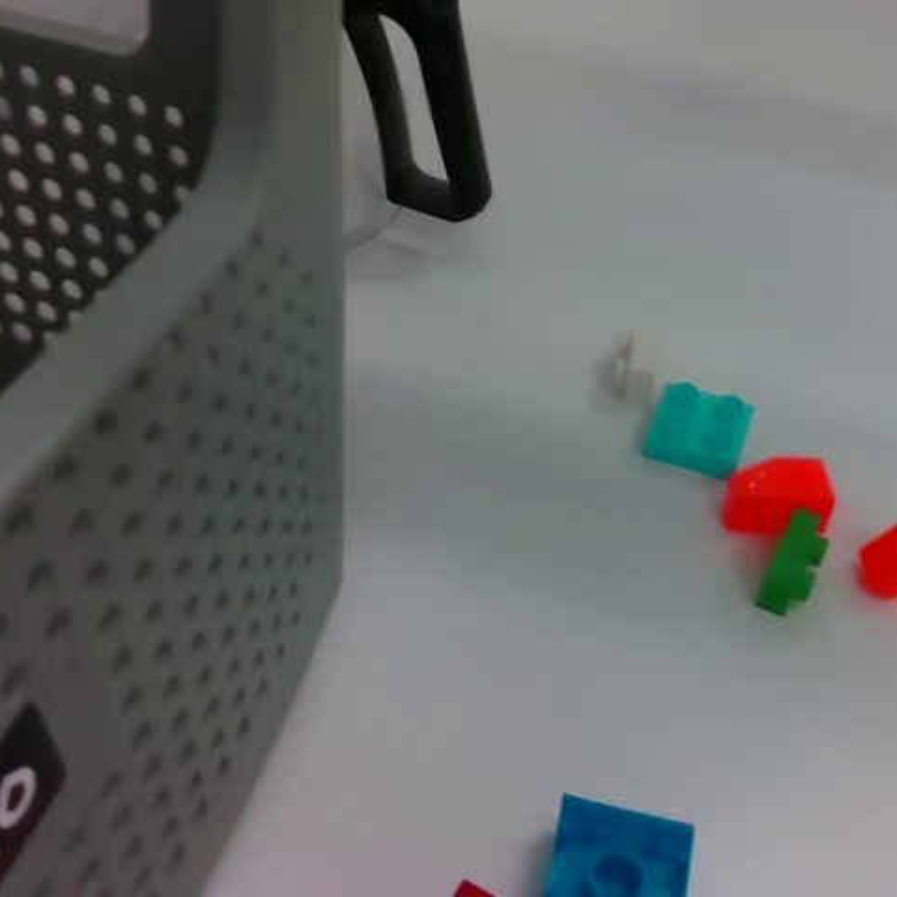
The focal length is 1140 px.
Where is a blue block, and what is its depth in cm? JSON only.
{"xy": [623, 851], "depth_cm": 26.1}
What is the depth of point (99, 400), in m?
0.139
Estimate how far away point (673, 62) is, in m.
0.597
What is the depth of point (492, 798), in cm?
27.8
